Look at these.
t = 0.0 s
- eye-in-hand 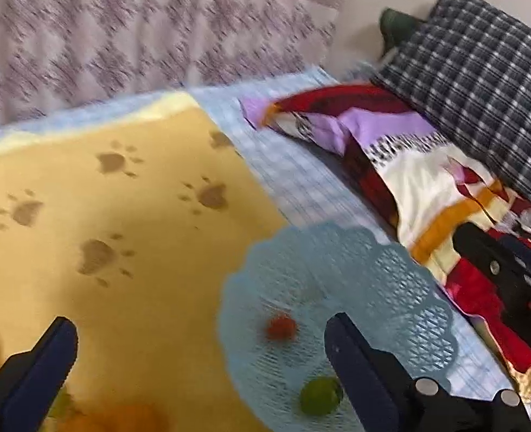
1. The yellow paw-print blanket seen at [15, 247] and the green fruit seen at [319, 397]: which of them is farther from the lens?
yellow paw-print blanket
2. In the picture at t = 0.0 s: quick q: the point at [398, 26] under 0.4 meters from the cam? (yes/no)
no
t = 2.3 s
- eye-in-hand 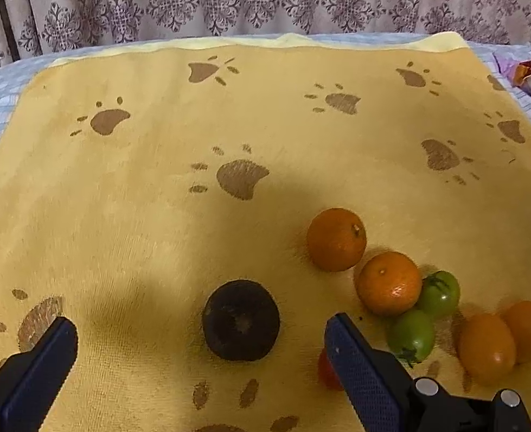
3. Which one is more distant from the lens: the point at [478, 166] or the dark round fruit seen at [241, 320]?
point at [478, 166]
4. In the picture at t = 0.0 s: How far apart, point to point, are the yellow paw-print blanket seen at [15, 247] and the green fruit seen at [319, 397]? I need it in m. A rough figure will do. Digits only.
0.32
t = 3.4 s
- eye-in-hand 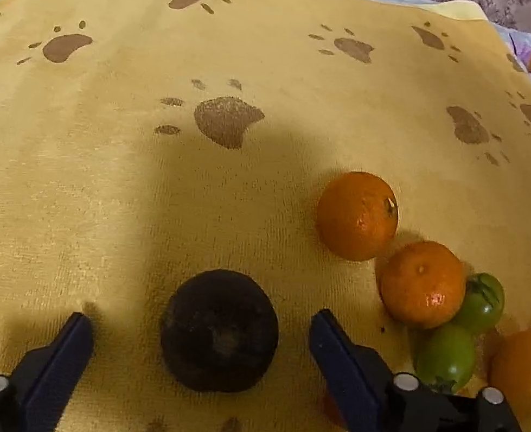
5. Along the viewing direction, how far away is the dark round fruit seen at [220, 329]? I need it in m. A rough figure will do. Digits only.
0.09
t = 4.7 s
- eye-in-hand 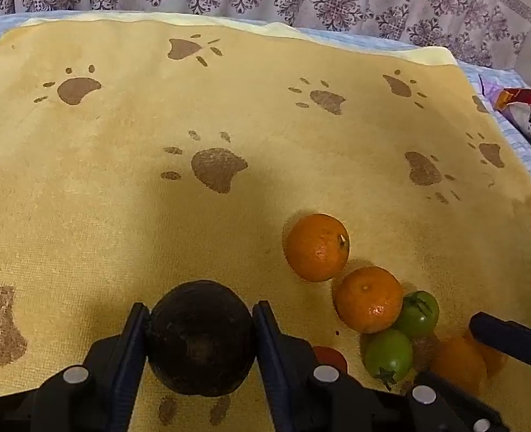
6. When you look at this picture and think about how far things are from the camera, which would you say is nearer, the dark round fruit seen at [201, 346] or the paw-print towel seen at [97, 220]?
dark round fruit
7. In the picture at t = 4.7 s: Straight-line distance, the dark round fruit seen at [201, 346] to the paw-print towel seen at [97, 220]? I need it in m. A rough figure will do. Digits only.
0.11
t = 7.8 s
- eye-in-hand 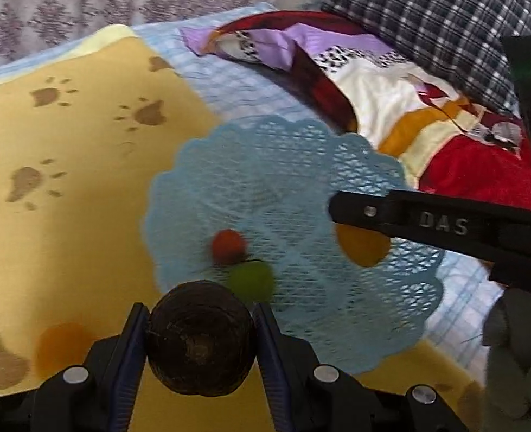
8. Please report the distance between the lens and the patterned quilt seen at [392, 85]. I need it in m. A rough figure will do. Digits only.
0.41
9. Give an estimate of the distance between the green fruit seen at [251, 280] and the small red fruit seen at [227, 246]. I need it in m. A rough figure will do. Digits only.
0.03
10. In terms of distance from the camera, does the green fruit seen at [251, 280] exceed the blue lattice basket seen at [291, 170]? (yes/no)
no
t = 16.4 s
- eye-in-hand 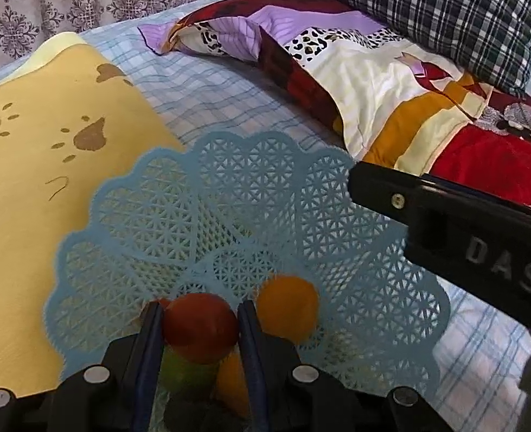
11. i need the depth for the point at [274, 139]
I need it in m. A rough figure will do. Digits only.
0.22
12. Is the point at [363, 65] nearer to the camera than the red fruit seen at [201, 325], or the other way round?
red fruit seen at [201, 325]
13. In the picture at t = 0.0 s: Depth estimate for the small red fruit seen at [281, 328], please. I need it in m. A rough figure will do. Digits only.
0.29
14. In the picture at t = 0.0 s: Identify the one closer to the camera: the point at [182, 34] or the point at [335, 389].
point at [335, 389]
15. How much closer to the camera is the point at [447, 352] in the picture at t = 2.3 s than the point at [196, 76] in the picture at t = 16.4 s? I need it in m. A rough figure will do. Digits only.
0.23
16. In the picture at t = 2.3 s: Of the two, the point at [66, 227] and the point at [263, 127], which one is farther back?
point at [263, 127]
